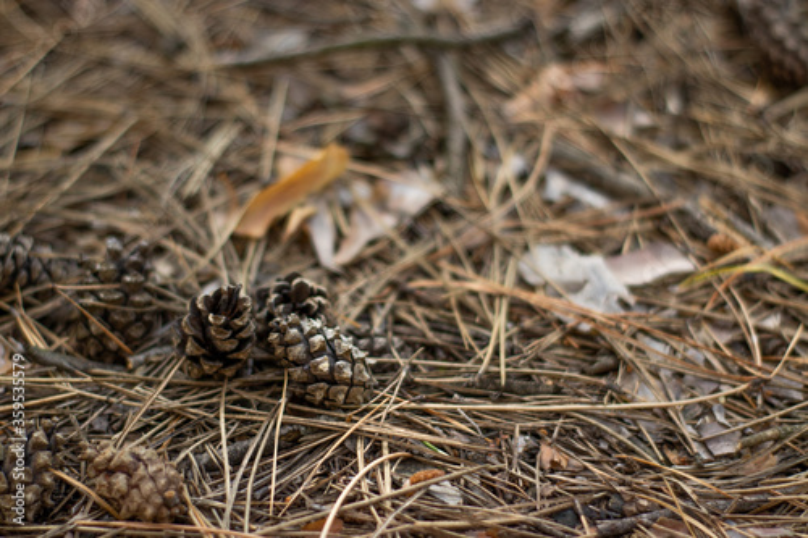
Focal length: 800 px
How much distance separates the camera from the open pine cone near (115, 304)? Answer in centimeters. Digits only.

33.3

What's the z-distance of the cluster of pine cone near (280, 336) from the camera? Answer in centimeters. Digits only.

31.0

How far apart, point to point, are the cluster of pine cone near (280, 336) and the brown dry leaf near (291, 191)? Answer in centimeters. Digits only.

11.2

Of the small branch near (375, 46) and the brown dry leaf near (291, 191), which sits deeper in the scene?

small branch

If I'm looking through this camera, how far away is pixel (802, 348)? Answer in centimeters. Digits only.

35.7

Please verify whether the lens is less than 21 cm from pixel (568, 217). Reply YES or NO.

NO.

